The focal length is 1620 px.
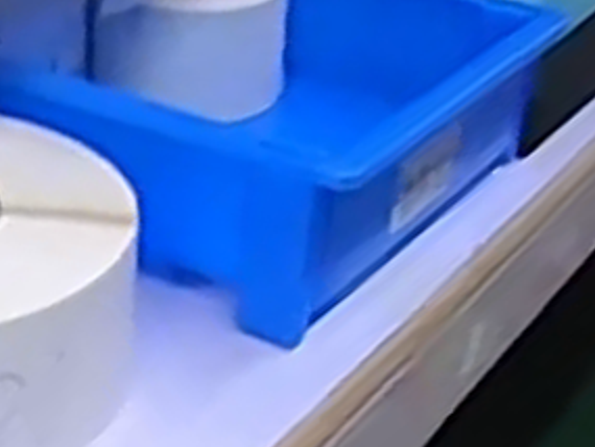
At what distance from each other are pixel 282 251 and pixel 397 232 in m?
0.06

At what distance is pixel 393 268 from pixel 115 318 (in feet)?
0.49

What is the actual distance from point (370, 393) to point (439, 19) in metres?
0.20

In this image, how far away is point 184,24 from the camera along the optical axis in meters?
0.66

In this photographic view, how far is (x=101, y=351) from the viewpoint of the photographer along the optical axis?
0.48 m

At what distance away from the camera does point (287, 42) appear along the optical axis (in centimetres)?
69.0

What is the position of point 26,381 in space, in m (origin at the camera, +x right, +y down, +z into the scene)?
(-0.076, 0.044, 0.447)

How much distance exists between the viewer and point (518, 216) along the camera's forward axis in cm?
65.1

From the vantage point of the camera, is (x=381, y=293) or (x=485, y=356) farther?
(x=485, y=356)

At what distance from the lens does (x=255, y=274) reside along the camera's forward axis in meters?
0.54

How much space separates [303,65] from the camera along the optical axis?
0.69m

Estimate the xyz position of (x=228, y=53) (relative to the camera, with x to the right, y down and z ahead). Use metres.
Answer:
(-0.028, -0.070, 0.666)

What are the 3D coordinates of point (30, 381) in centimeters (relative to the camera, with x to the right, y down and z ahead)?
(-7.5, 4.4, 44.8)

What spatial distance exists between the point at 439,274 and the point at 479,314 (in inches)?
2.34

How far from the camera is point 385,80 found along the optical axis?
0.68 m

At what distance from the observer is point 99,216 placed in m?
0.51

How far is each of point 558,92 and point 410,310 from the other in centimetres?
34.9

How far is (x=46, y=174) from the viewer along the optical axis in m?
0.52

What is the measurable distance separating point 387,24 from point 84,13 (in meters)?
0.13
